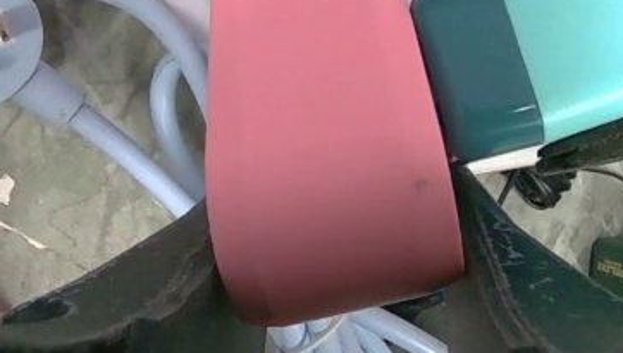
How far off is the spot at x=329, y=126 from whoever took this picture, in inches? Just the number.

3.6

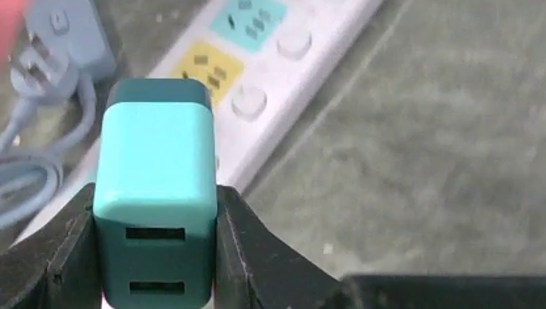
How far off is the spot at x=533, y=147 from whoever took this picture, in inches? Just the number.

12.3

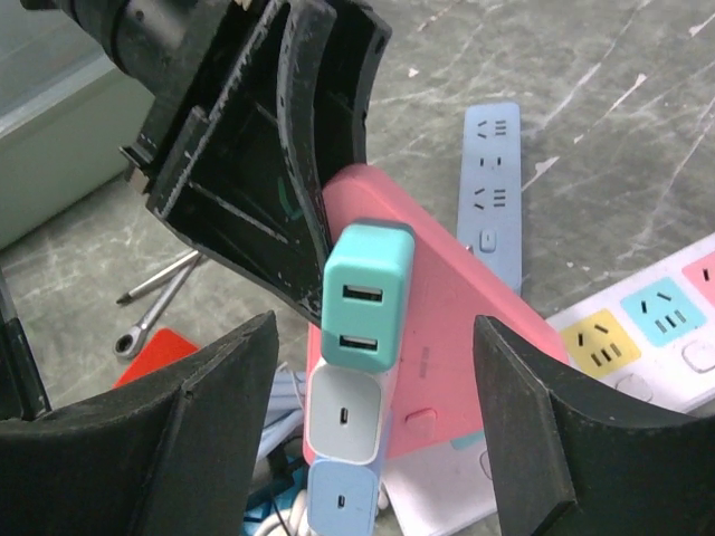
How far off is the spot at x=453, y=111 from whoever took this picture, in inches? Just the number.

17.1

